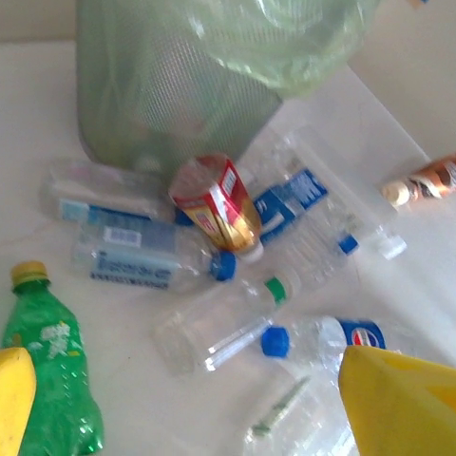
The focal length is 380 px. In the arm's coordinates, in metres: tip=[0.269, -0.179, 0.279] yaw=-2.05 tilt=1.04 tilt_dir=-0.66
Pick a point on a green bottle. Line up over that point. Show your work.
Green bottle: pixel (52, 370)
Spot straight below the gripper: (99, 429)
Error right in the image ≈ -0.039 m
Error up in the image ≈ 0.037 m
Image right, in the arm's axes = (cos(yaw), sin(yaw)) = (cos(-2.05), sin(-2.05)) = (-0.461, -0.887)
Image up, in the arm's axes = (-sin(yaw), cos(yaw)) = (0.887, -0.461)
Move = error right * image right + error up * image up = -0.039 * (-0.461, -0.887) + 0.037 * (0.887, -0.461) = (0.051, 0.018) m
Goal = tip + move = (0.269, -0.179) + (0.051, 0.018) = (0.320, -0.161) m
Length of the move = sqrt(0.051^2 + 0.018^2) = 0.054 m
Lined up before the move (within 0.02 m)? 0.054 >= 0.02, so no
